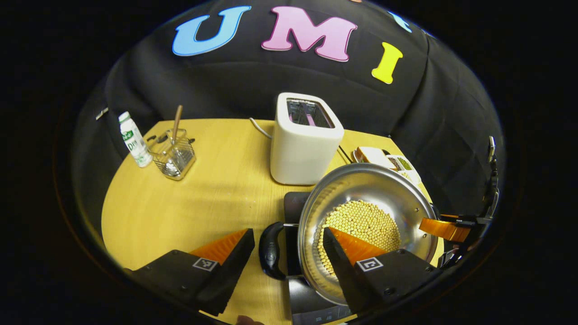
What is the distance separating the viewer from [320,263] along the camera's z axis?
0.515ft

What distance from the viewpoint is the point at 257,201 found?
0.967ft

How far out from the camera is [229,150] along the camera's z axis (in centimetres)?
39.4

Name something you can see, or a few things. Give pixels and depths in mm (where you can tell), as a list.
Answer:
- small white bottle (134, 145)
- induction cooktop (295, 203): 247 mm

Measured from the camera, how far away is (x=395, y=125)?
0.740m

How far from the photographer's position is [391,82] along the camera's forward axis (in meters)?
0.491

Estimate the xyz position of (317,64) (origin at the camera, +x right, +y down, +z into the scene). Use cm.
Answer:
(10.1, -46.7, 45.2)

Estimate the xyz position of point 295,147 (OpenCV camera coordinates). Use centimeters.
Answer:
(0.5, -3.5, 24.2)

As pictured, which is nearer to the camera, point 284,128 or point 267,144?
point 284,128

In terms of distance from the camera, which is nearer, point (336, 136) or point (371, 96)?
point (336, 136)

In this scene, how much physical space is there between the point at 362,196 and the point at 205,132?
0.518 m

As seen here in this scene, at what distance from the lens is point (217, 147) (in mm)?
394

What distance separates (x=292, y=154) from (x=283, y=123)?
0.210 ft

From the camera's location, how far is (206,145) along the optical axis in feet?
1.278

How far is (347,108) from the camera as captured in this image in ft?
2.096

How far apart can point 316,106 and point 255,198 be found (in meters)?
0.284

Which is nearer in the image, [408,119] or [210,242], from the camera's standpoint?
[210,242]

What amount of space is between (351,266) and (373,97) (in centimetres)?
79.0
